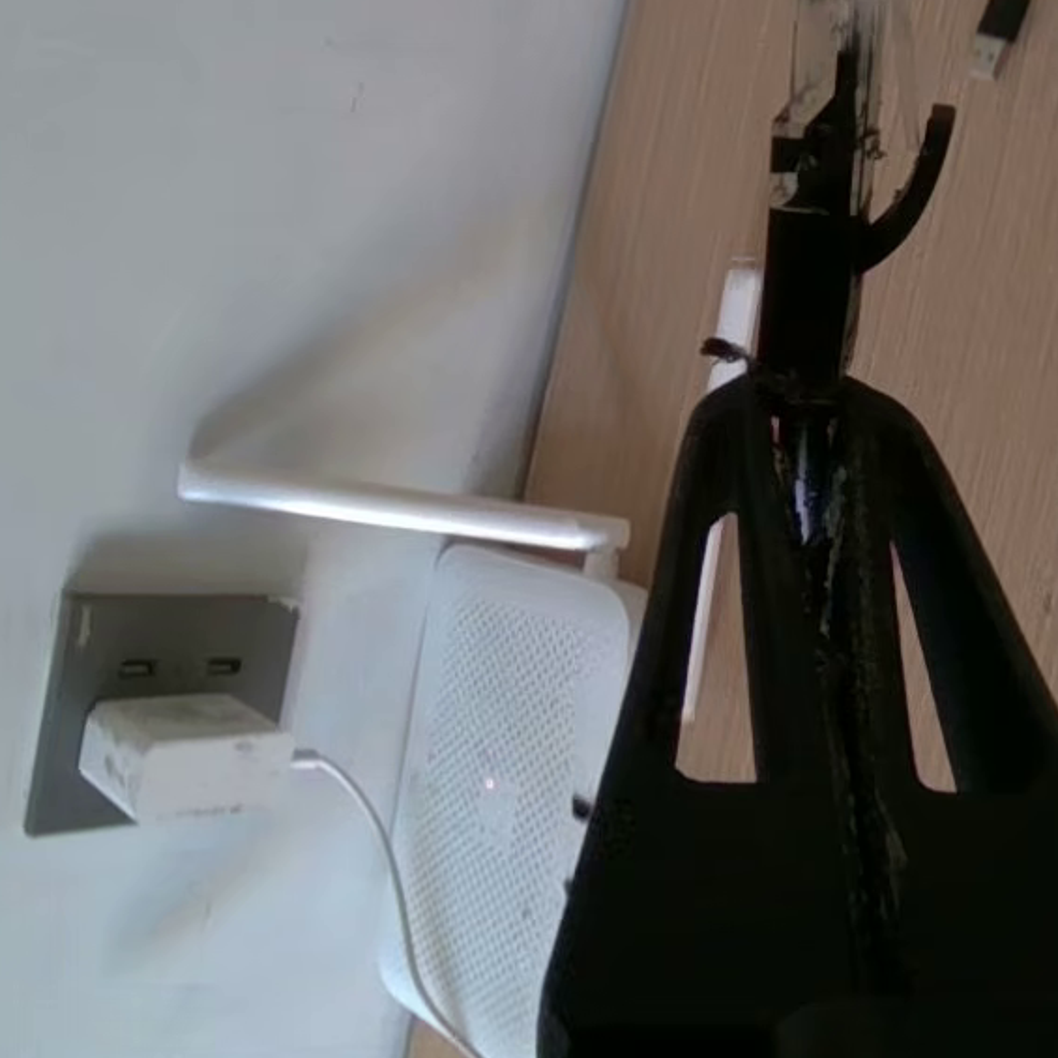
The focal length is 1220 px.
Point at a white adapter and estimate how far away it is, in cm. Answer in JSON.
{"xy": [182, 757], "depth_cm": 40.2}
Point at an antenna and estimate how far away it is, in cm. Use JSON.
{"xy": [377, 506], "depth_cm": 44.3}
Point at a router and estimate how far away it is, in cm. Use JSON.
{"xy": [500, 793], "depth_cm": 47.9}
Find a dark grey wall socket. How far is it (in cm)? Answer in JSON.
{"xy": [58, 716], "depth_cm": 41.2}
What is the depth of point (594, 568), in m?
0.47
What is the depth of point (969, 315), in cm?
39.9
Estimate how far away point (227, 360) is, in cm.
43.6
